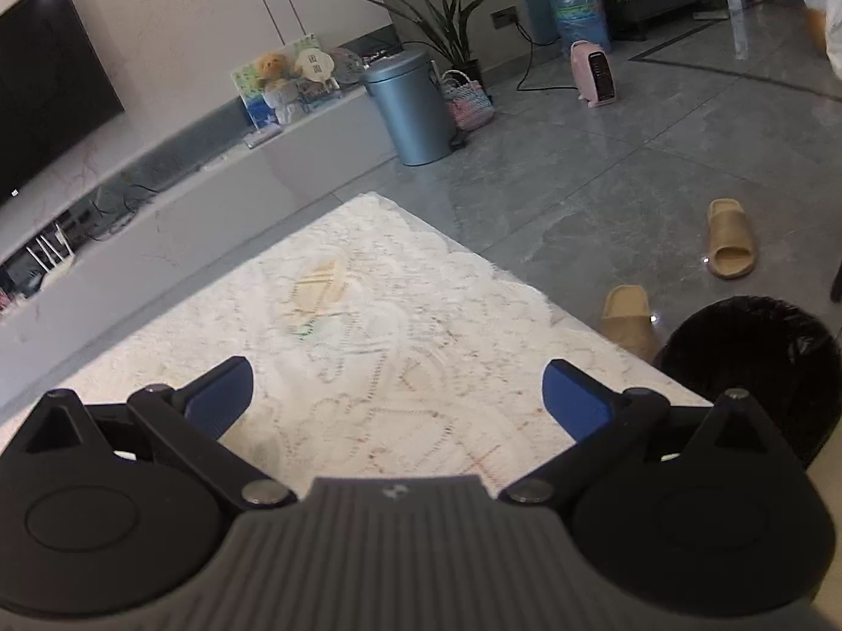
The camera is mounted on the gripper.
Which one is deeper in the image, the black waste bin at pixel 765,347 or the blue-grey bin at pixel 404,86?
The blue-grey bin is further away.
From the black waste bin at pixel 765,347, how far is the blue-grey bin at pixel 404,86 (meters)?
roughly 1.33 meters
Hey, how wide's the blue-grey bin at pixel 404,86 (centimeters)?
About 22 centimeters.
